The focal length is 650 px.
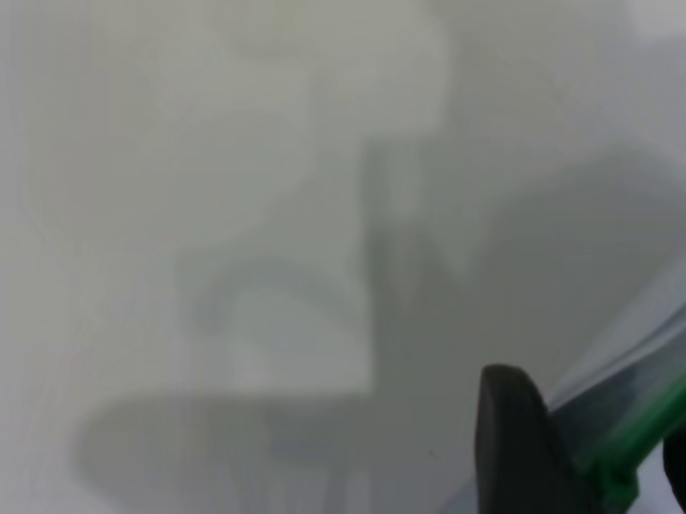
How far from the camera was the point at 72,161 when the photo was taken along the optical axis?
8.63 inches

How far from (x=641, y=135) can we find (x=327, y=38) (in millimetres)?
127

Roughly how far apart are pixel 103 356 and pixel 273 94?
4.24 inches

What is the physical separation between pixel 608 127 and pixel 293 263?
0.444 ft

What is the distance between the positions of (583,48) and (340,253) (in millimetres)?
132

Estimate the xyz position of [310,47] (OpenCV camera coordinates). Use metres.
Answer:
(-0.015, -0.081, 0.246)

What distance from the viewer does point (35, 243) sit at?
0.210 metres

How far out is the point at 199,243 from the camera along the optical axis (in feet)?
0.719

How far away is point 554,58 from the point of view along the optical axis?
262 millimetres

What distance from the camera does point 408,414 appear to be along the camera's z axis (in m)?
0.214

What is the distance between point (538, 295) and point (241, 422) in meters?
0.112

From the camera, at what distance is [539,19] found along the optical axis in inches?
10.44

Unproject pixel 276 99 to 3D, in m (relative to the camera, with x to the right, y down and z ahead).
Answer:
(-0.027, -0.060, 0.238)

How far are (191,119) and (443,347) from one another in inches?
4.64

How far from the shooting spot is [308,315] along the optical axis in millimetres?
219

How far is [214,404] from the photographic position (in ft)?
0.675

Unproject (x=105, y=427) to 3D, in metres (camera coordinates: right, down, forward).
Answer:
(-0.073, 0.049, 0.199)

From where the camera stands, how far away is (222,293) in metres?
0.216
